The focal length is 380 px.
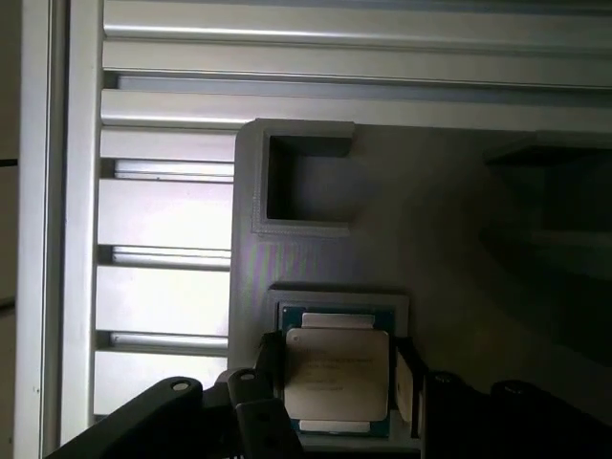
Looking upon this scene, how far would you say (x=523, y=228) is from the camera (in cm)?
16.3

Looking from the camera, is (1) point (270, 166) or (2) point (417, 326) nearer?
(1) point (270, 166)

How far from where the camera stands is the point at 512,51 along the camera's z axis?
16.6 centimetres

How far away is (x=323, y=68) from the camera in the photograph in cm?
16.8

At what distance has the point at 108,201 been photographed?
6.77 inches

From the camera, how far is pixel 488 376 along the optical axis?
0.549ft

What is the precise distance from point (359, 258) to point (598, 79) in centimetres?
13.3

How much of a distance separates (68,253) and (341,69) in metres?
0.151

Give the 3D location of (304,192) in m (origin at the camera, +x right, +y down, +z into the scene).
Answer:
(-0.001, -0.018, 0.163)

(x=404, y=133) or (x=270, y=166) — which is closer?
(x=270, y=166)

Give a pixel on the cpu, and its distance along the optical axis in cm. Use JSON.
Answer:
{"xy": [337, 374], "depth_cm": 15.5}

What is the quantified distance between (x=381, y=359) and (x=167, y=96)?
5.82 inches

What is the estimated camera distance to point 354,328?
0.157 metres

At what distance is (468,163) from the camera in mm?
163

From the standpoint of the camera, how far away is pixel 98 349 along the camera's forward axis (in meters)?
0.176

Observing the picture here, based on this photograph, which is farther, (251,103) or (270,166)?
(251,103)

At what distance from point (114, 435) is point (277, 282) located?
9.1 cm

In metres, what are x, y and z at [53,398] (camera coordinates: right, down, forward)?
(-0.120, 0.078, 0.177)
